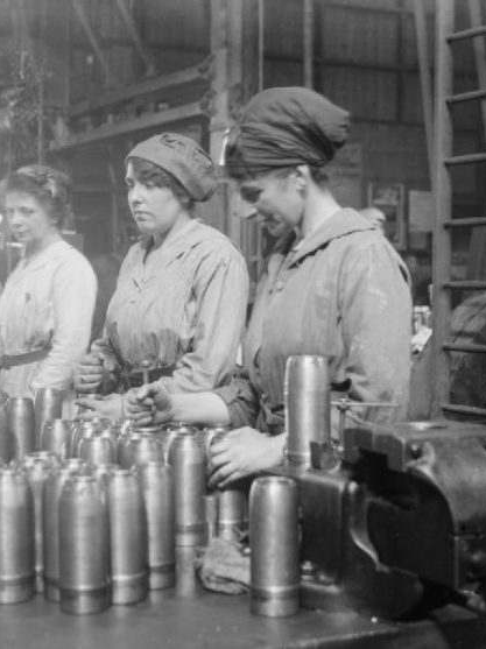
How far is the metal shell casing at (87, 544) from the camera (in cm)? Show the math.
Edge pixels: (82, 474), (86, 614)
True size ≈ 23.3 cm
Size in pixels = sqrt((86 - 82)^2 + (614 - 474)^2) = 140 px
Focal length ≈ 1010 px
Distance from the camera = focal length * true size / size in pixels = 1010 * 23.3 / 140 = 168.1 cm
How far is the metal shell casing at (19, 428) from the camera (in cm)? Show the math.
Edge pixels: (19, 396), (19, 458)
True size ≈ 16.3 cm
Size in pixels = 458 - 396 = 62 px
Distance from the camera = focal length * true size / size in pixels = 1010 * 16.3 / 62 = 265.5 cm
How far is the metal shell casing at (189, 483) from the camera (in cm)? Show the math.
Edge pixels: (186, 433), (187, 547)
True size ≈ 22.9 cm
Size in pixels = sqrt((187 - 186)^2 + (547 - 433)^2) = 114 px
Distance from the camera = focal length * true size / size in pixels = 1010 * 22.9 / 114 = 202.9 cm
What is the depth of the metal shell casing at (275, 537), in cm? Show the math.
Edge pixels: (273, 475), (276, 618)
True size ≈ 24.1 cm
Size in pixels = sqrt((276 - 273)^2 + (618 - 475)^2) = 143 px
Distance from the camera = focal length * true size / size in pixels = 1010 * 24.1 / 143 = 170.2 cm
